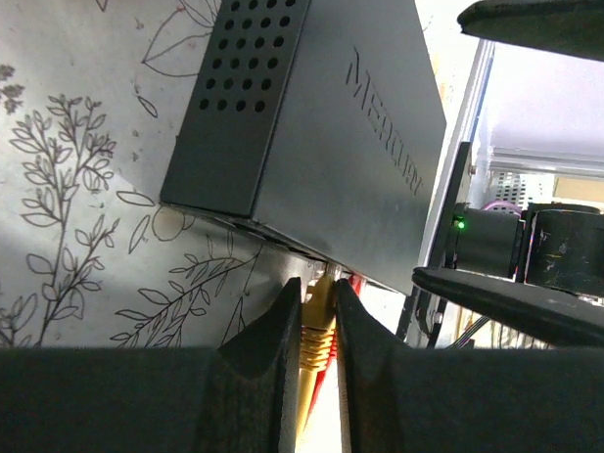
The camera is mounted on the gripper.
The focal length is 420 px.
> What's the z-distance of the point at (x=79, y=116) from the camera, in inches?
The point at (x=79, y=116) is at a depth of 3 in.
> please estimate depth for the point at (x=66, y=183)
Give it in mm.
From where the picture was taken, the point at (x=66, y=183) is about 75 mm away.
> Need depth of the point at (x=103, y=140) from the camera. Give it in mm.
Measured from the camera, the point at (x=103, y=140) is 80 mm away.
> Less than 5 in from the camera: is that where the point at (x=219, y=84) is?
yes
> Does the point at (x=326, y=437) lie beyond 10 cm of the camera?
yes
